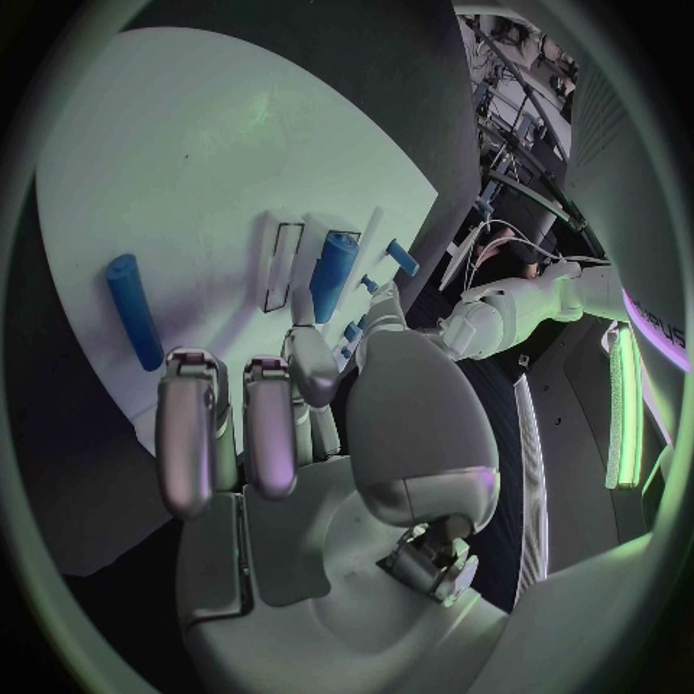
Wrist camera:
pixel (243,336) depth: 144 mm
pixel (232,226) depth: 86 mm
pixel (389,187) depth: 161 mm
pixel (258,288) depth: 126 mm
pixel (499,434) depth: 1514 mm
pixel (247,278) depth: 115 mm
